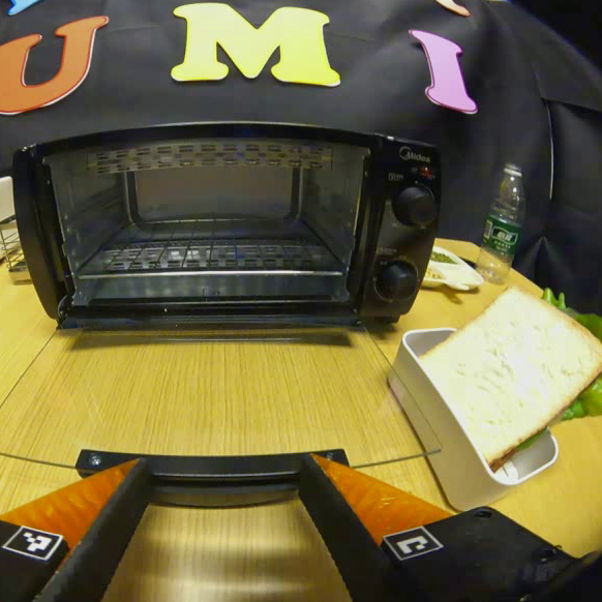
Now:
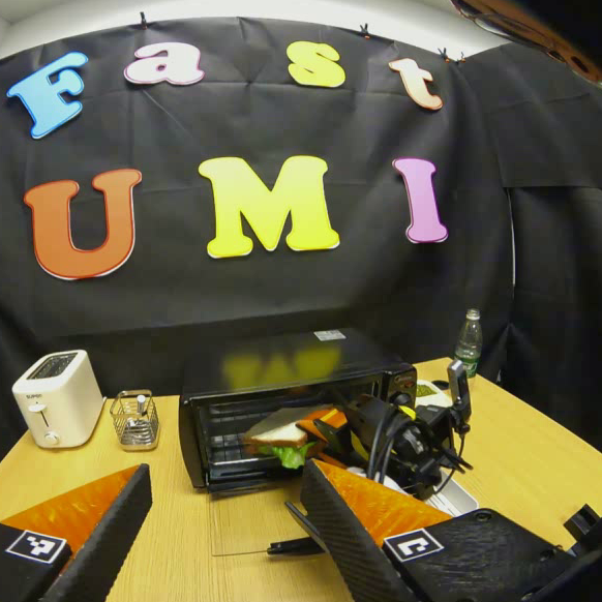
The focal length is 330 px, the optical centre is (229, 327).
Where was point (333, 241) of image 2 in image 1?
[332, 79]
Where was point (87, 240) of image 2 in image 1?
[39, 76]
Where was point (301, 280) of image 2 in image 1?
[287, 109]
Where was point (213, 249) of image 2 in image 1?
[178, 73]
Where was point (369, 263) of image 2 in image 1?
[377, 107]
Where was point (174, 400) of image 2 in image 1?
hidden
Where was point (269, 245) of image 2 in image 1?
[249, 73]
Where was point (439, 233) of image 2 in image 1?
[466, 104]
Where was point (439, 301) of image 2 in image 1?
[464, 179]
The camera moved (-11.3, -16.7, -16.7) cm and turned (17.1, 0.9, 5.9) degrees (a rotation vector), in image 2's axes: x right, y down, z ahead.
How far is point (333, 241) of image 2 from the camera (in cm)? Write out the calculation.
Same point in image 1: (332, 79)
Lens distortion: too large to triangulate
Depth by eye: about 76.5 cm
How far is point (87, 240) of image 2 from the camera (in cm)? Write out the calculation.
Same point in image 1: (39, 76)
Lens distortion: too large to triangulate
Depth by eye: about 70.0 cm
